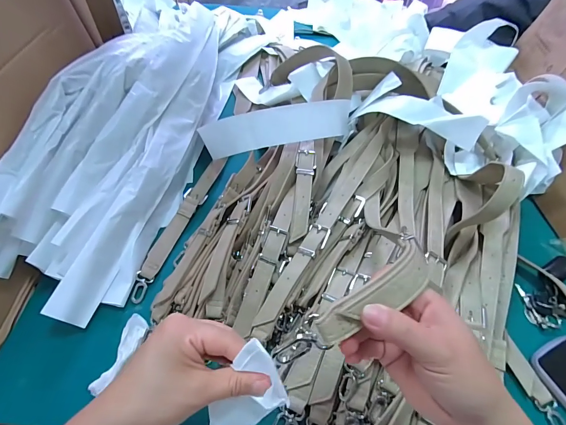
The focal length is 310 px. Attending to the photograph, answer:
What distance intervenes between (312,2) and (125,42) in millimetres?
728

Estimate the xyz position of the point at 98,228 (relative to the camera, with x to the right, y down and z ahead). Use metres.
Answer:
(-0.258, 0.022, 0.438)

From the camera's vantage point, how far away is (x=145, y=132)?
517mm

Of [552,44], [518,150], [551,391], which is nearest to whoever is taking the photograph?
[551,391]

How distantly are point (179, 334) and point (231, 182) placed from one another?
307mm

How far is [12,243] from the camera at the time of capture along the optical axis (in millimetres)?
409

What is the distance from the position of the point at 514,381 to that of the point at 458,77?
1.879 ft

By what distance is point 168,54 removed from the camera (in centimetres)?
57.3

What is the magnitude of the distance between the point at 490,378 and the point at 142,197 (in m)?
0.467

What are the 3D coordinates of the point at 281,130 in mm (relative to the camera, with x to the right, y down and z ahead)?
(-3, -137, 522)

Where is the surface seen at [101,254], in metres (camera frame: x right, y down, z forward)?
(-0.250, 0.058, 0.433)

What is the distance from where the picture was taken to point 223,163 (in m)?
0.602

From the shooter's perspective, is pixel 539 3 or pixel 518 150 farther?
pixel 539 3

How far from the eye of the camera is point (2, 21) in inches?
17.09

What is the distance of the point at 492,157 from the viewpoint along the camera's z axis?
0.571m

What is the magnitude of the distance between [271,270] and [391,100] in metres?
0.381

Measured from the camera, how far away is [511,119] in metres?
0.538

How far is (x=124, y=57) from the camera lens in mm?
526

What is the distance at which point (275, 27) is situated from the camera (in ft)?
3.222

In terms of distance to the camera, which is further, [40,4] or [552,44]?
[552,44]

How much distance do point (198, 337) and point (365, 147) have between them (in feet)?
1.435

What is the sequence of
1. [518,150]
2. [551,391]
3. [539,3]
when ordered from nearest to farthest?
1. [551,391]
2. [518,150]
3. [539,3]
